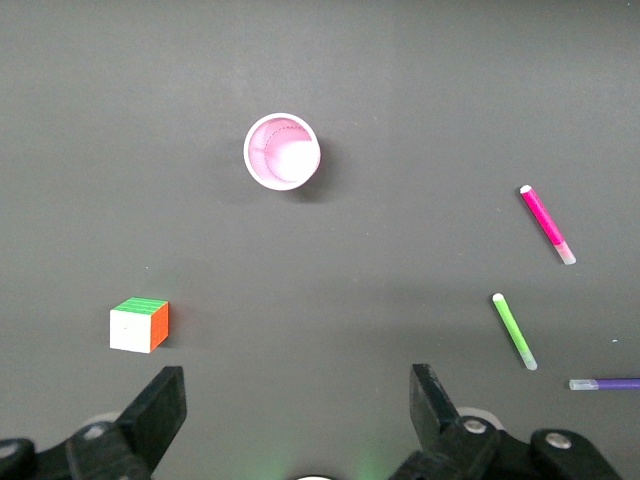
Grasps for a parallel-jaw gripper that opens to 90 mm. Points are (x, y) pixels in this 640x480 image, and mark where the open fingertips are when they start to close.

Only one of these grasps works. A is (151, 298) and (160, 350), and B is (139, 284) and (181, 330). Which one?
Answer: A

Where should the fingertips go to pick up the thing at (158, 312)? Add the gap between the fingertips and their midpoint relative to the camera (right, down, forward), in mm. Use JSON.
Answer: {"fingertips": [[120, 300], [161, 346]], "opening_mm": 90, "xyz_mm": [-270, 118, 571]}

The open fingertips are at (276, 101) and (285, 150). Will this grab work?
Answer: Yes

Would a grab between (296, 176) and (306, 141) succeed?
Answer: No

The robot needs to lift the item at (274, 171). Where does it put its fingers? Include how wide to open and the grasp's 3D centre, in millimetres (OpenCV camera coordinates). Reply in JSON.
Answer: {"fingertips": [[299, 114], [310, 187]], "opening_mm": 90, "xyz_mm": [-22, -116, 483]}

